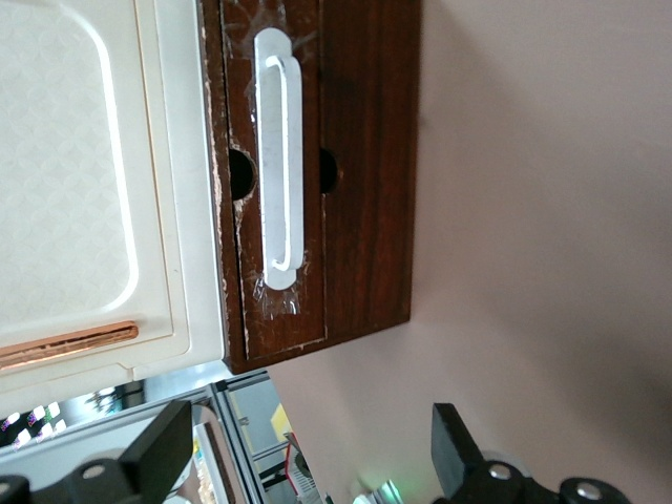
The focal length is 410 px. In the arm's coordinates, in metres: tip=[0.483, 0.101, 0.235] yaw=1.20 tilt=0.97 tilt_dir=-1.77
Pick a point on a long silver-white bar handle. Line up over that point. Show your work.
Long silver-white bar handle: pixel (282, 158)
Spot straight below the gripper: (595, 268)
Gap right in the image ≈ -0.177 m
Gap up in the image ≈ 0.077 m
Image right, in the arm's axes = (cos(yaw), sin(yaw)) = (cos(1.20), sin(1.20)) = (0.362, 0.932)
Image up, in the arm's axes = (-sin(yaw), cos(yaw)) = (-0.932, 0.362)
Move = gap right × image right + gap up × image up = -0.177 × (0.362, 0.932) + 0.077 × (-0.932, 0.362) = (-0.136, -0.137) m
Goal = tip + move = (0.483, 0.101) + (-0.136, -0.137) = (0.347, -0.036) m
Distance to move = √((-0.136)² + (-0.137)²) = 0.193 m
Lined up before moving (within 0.02 m)? 0.193 ≥ 0.02, so no
